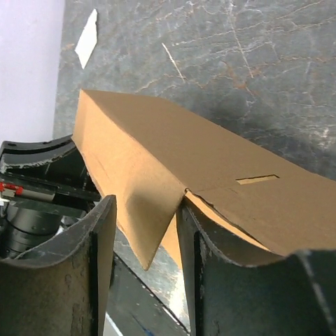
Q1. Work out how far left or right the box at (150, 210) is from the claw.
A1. 0.3 centimeters to the right

